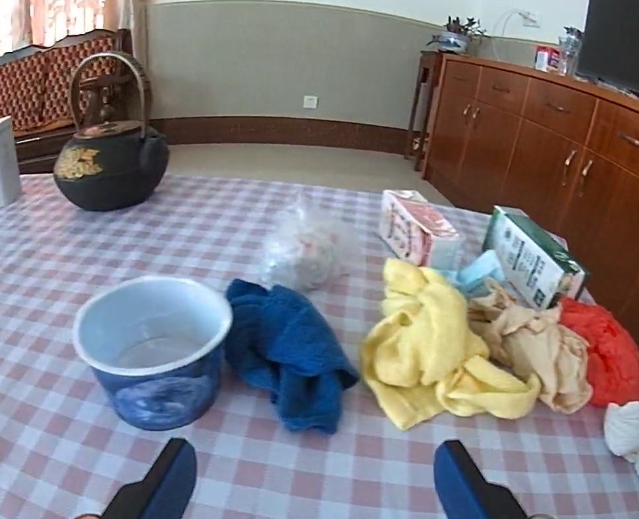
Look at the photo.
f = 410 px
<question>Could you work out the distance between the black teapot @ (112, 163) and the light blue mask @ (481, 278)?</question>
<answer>That's roughly 38.3 cm.</answer>
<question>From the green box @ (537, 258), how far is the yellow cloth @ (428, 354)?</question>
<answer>Close to 18.6 cm.</answer>
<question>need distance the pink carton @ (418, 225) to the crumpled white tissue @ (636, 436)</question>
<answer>It's about 23.4 cm.</answer>
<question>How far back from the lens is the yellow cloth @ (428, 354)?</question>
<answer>The camera is 21.4 cm from the yellow cloth @ (428, 354).</answer>
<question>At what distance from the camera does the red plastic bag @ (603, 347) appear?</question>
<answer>I'd say 22.3 cm.</answer>
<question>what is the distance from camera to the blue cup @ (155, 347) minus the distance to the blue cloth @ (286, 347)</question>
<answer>3.7 cm, approximately.</answer>
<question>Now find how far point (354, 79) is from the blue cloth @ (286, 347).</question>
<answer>About 256.9 cm, straight-line.</answer>
